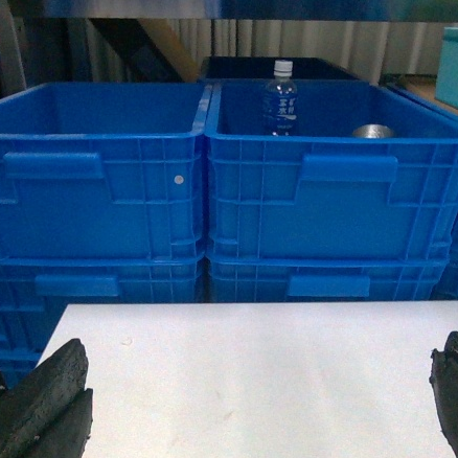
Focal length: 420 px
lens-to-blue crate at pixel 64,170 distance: 447 millimeters
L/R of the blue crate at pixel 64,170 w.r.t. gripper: left
